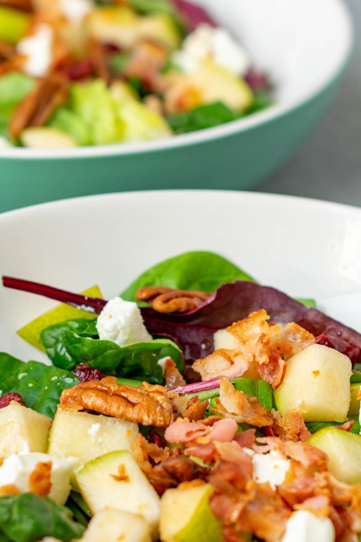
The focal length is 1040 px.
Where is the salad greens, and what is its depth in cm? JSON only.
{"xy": [188, 274], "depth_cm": 34.4}
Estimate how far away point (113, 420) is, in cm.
28.4
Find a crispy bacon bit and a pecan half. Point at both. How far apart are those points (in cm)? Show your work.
Crispy bacon bit: pixel (256, 350), depth: about 29.8 cm
Pecan half: pixel (122, 401), depth: about 28.4 cm
Gap across the image: about 4.0 cm
Depth gap = 29.8 - 28.4 = 1.4 cm
Total distance = sqrt(gap across the image^2 + depth gap^2) = sqrt(4.0^2 + 1.4^2) = 4.2 cm
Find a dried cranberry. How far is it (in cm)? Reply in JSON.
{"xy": [87, 373], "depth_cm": 30.8}
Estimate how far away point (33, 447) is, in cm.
27.8
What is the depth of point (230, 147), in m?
0.398
